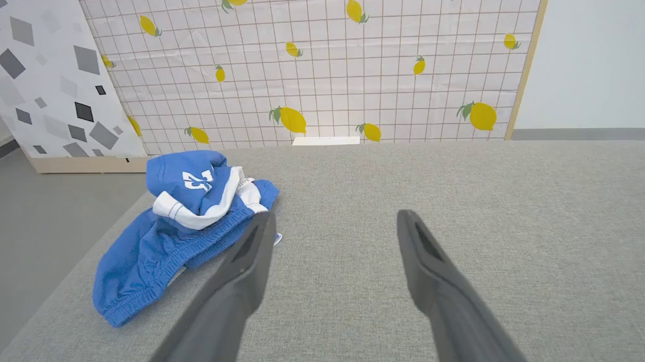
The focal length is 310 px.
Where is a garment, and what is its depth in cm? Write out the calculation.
Location: (208, 201)
Edges: (92, 298), (228, 165)
Span in the image = sqrt((228 - 92)^2 + (298 - 165)^2) = 190 px
Actual span: about 18.7 cm
Distance from the camera = focal length * actual span / span in the image = 310 * 18.7 / 190 = 30.5 cm
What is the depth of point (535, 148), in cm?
44.7
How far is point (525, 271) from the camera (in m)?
0.260
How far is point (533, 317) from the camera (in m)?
0.230
